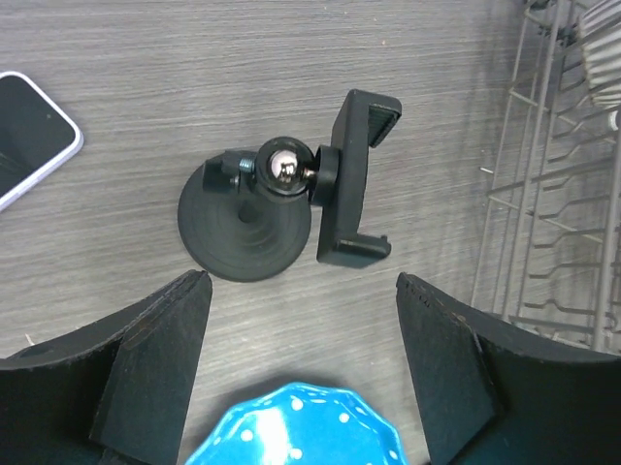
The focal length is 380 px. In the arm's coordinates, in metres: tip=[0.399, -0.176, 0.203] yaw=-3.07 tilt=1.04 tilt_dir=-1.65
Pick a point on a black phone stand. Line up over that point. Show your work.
Black phone stand: pixel (246, 201)
Going straight down, the gripper lands at: (250, 285)
Offset right in the picture ≈ -0.006 m
Offset up in the picture ≈ 0.070 m
Picture right, in the arm's axes = (cos(yaw), sin(yaw)) = (cos(-3.07), sin(-3.07)) = (-0.997, -0.072)
Picture up, in the arm's axes = (-sin(yaw), cos(yaw)) = (0.072, -0.997)
Move = offset right * picture right + offset up * picture up = -0.006 * (-0.997, -0.072) + 0.070 * (0.072, -0.997) = (0.011, -0.069) m
Target = tip + move = (0.399, -0.176) + (0.011, -0.069) = (0.410, -0.245) m
Distance to move = sqrt(0.011^2 + (-0.069)^2) = 0.070 m
Lined up before the move (within 0.02 m)? 0.070 >= 0.02, so no
